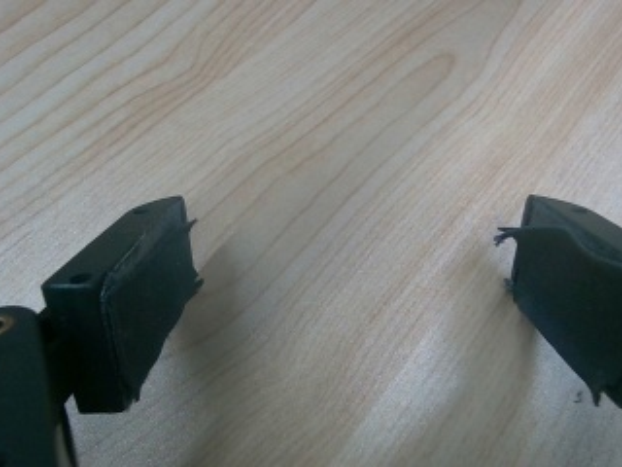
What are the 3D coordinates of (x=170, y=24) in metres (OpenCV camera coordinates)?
(-0.047, -0.070, 0.142)

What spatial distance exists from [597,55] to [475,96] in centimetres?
4.6

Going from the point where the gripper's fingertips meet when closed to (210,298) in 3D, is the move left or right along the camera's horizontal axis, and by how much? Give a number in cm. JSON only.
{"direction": "left", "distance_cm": 3.3}

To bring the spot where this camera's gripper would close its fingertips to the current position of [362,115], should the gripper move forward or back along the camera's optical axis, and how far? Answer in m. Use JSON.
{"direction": "forward", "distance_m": 0.018}

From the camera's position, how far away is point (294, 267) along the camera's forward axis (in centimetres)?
10.9

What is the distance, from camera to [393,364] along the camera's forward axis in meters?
0.099

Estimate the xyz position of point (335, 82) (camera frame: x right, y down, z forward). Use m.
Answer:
(0.008, -0.047, 0.131)

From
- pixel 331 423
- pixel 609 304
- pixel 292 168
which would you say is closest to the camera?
pixel 609 304

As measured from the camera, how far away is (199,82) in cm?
13.2

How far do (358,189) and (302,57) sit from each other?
5.1 cm

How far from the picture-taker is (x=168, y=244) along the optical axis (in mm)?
82

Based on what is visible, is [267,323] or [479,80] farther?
[479,80]

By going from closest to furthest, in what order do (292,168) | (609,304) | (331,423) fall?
(609,304) < (331,423) < (292,168)

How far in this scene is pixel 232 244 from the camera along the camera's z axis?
11.2 cm

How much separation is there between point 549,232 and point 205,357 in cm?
7.9

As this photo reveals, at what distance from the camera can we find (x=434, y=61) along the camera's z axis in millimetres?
134

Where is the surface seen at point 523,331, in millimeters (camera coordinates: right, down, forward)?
(52, 24, 101)

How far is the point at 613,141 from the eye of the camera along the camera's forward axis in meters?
0.121

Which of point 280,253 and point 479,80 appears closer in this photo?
point 280,253

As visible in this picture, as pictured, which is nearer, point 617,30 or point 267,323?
point 267,323

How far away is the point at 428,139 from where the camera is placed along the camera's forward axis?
0.122 meters

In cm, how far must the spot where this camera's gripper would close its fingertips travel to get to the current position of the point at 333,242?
0.8

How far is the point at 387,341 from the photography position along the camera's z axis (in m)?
0.101

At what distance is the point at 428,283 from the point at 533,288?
27mm

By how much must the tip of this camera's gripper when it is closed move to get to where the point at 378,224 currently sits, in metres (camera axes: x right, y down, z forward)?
(0.010, 0.002, 0.005)

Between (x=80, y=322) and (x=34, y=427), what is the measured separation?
0.019 m

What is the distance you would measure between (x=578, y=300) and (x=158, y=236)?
7.7 cm
